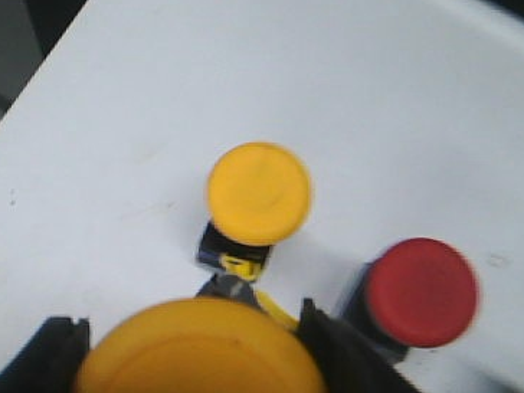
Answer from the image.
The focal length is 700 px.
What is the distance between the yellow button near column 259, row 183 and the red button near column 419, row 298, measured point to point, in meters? 0.065
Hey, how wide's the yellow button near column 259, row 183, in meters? 0.035
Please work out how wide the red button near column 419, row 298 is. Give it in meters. 0.036
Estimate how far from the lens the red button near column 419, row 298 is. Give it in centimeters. 23.4
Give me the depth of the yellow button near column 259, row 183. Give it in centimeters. 24.3
